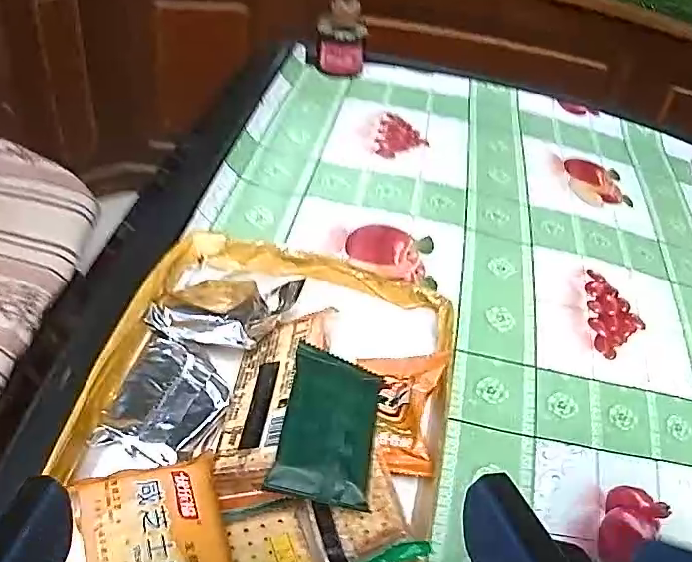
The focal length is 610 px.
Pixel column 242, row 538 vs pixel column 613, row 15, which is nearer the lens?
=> Of pixel column 242, row 538 and pixel column 613, row 15, the camera is closer to pixel column 242, row 538.
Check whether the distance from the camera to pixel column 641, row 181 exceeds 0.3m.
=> yes
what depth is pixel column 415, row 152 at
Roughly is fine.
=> The estimated depth of pixel column 415, row 152 from the camera is 0.60m.
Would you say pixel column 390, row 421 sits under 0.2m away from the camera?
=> no
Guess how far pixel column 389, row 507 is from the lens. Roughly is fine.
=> Looking through the camera, pixel column 389, row 507 is about 0.29m away.
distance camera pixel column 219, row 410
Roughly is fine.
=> Pixel column 219, row 410 has a depth from the camera of 0.34m.
